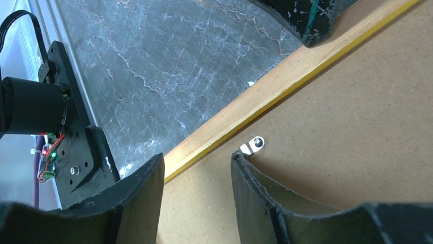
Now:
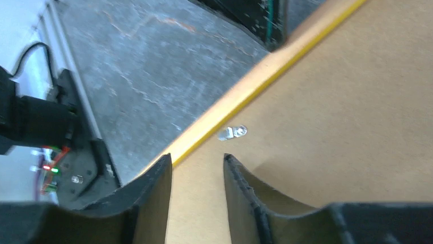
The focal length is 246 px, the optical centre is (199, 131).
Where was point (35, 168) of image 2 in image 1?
[34, 151]
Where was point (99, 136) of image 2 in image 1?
[95, 123]
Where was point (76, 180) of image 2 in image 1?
[72, 171]
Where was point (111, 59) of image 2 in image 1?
[105, 32]
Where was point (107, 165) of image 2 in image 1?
[105, 158]
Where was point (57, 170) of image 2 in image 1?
[55, 155]
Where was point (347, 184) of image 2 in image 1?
hidden
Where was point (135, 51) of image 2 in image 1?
[131, 24]
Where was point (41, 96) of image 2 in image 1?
[33, 72]
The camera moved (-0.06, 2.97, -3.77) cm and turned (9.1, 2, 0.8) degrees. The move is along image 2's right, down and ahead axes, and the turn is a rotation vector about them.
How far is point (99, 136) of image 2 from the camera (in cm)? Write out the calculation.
Match in image 1: (95, 123)
Lens distortion: small
With the camera's turn undone = (95, 123) rotated by (-9.1, -2, -0.8) degrees = (84, 164)
Disparity in y = 164 - 136 = 28 px
Pixels from centre = 164 - 131 = 33 px
Depth = (focal length × move down - pixels from centre × move ahead) / disparity = (246 × 2.97 - 33 × (-3.77)) / 28 = (730.62 - (-124.41)) / 28 = 855.03 / 28 = 30.5 cm
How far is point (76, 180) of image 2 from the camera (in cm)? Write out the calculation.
Match in image 1: (72, 171)
Lens distortion: small
With the camera's turn undone = (72, 171) rotated by (-9.1, -2, -0.8) degrees = (56, 216)
Disparity in y = 216 - 180 = 36 px
Pixels from centre = 216 - 131 = 85 px
Depth = (focal length × move down - pixels from centre × move ahead) / disparity = (246 × 2.97 - 85 × (-3.77)) / 36 = (730.62 - (-320.45)) / 36 = 1051.07 / 36 = 29.2 cm
